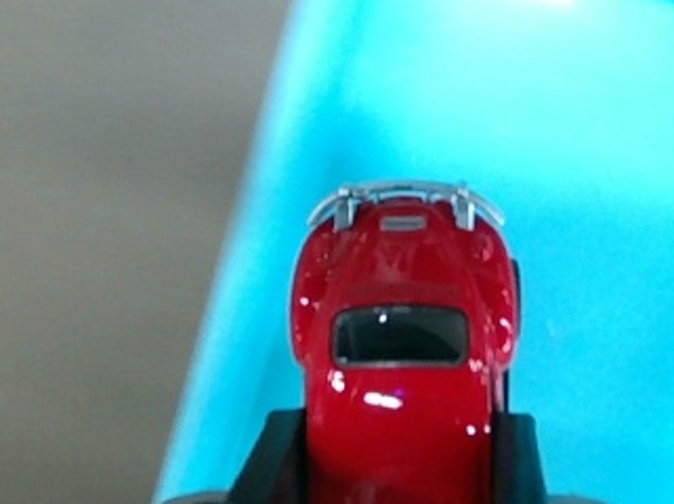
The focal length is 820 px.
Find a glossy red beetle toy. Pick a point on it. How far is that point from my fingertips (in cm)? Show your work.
Where the fingertips would meet: pixel (405, 462), depth ≈ 16.4 cm
Glossy red beetle toy: pixel (404, 301), depth ≈ 13.9 cm
Forward = object depth − fingertip depth = 13.9 − 16.4 = -2.5 cm
Right of the fingertips ≈ 0.1 cm
Down from the fingertips ≈ -3.7 cm
Distance = √(forward² + right² + down²) = √((-2.5)² + 0.1² + (-3.7)²) = 4.5 cm
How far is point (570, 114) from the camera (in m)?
0.322
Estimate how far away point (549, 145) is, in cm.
32.3
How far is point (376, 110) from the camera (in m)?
0.318
